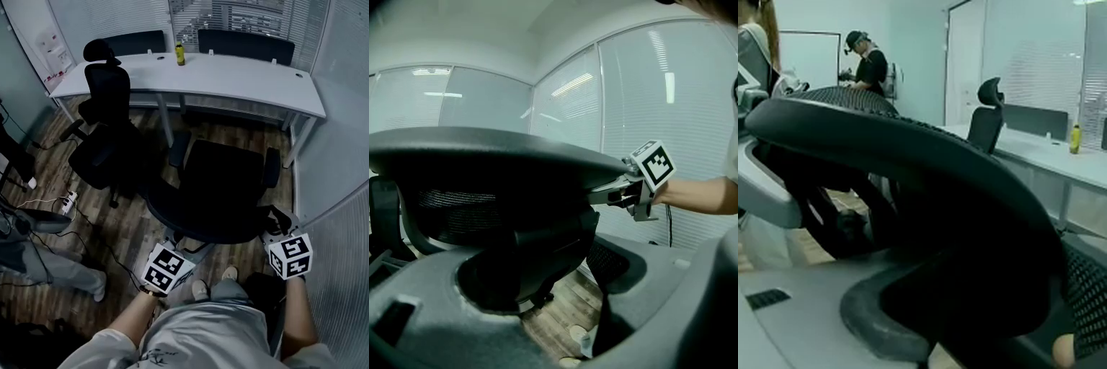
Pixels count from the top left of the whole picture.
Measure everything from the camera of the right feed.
Input: What's the depth of pixel (x=919, y=102) in this frame?
Output: roughly 3.08 m
Input: What's the depth of pixel (x=989, y=47) in this frame?
Output: roughly 1.91 m
Input: What's the depth of pixel (x=1005, y=50) in this frame?
Output: roughly 1.72 m
Input: What's the depth of pixel (x=942, y=102) in this frame?
Output: roughly 3.17 m
